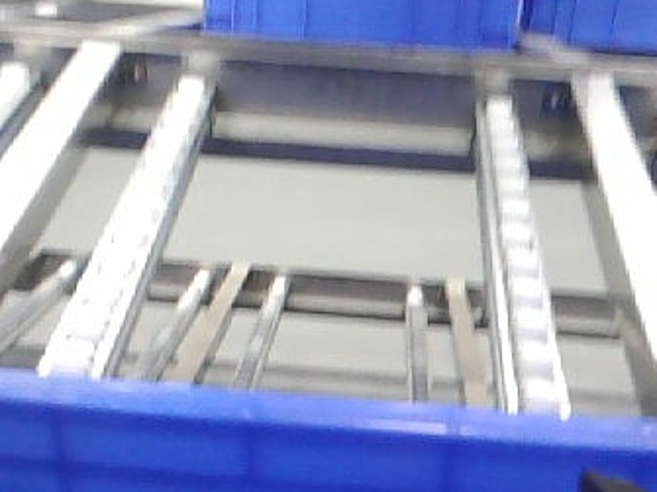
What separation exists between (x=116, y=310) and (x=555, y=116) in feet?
1.564

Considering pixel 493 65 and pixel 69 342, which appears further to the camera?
pixel 493 65

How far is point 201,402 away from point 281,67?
2.030 ft

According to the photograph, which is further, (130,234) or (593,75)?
(593,75)

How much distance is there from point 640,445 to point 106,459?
18.2 centimetres

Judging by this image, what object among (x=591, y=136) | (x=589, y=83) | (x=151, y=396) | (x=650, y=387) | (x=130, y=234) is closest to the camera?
(x=151, y=396)

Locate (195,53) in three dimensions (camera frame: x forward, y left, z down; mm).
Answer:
(902, 124, -177)

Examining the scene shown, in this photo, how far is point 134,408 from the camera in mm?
322

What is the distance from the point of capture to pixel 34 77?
0.905 m

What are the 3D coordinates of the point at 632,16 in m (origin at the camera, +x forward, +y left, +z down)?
(1.399, -0.432, -0.325)

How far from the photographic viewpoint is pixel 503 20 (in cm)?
116.8

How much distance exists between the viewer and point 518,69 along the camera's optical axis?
890 mm

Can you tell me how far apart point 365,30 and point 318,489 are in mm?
916

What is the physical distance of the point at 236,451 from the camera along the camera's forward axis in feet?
1.075

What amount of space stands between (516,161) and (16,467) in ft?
1.877

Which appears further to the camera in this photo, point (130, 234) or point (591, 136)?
point (591, 136)

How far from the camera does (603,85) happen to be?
0.877m

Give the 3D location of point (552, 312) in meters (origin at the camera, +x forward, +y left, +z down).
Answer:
(0.693, -0.161, 0.048)

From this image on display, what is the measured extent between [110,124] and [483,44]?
0.489 m

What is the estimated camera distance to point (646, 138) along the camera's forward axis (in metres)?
0.888

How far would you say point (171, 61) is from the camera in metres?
0.906

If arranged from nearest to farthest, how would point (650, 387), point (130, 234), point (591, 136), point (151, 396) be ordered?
1. point (151, 396)
2. point (650, 387)
3. point (130, 234)
4. point (591, 136)

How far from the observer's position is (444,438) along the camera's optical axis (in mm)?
317
